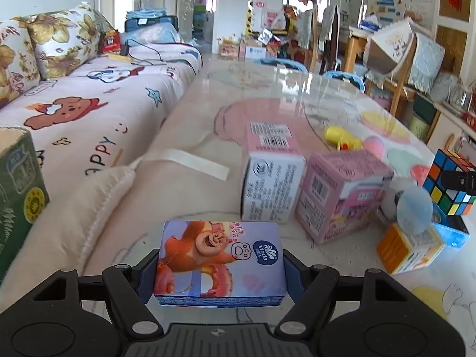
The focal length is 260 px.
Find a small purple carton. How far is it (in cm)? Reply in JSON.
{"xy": [209, 263], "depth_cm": 12.8}
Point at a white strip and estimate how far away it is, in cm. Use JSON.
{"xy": [194, 159], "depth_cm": 33.4}
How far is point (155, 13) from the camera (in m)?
1.372
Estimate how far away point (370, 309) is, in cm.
6.4
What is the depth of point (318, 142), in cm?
42.4
